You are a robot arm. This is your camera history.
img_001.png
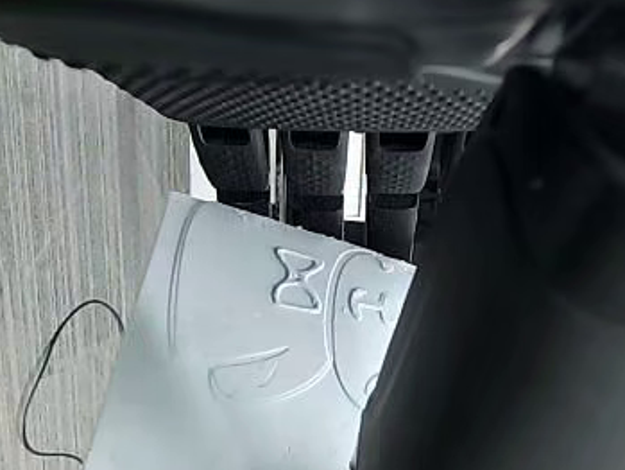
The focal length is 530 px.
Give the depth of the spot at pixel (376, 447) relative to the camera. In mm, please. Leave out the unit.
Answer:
57
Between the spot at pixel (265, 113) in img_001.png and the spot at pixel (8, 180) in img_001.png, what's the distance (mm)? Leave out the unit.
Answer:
1021
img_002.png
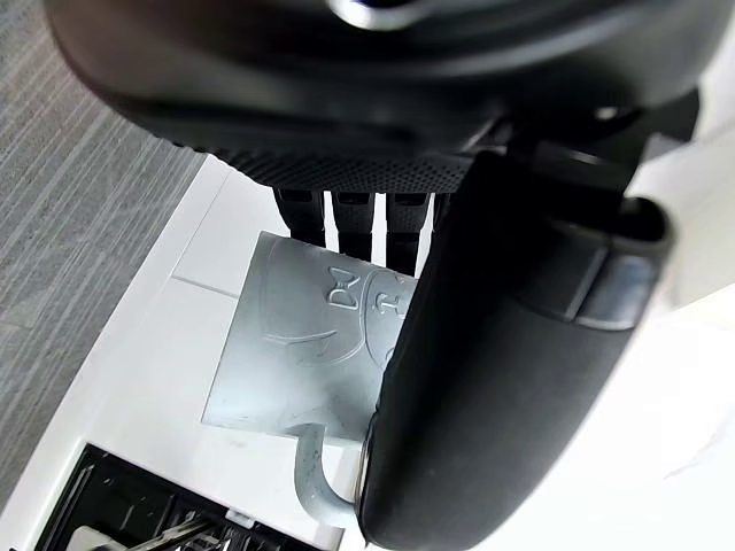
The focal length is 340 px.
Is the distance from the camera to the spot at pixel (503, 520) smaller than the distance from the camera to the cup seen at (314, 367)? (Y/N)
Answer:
Y
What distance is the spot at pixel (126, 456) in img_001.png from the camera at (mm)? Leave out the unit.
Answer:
103
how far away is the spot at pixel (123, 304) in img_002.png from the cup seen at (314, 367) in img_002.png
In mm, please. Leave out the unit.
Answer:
974
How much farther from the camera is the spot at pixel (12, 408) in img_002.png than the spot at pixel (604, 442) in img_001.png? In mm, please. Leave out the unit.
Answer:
627
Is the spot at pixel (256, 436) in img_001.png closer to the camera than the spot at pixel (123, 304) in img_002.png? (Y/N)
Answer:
Y
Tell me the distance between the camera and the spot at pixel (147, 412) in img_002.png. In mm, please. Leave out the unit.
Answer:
760
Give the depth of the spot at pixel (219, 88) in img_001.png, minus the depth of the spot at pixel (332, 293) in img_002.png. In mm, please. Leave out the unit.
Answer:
-33
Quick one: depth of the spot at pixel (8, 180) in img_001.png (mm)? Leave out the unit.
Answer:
975
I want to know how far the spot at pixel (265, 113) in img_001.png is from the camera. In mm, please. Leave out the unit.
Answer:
92
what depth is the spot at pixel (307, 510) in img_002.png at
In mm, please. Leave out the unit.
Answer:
98
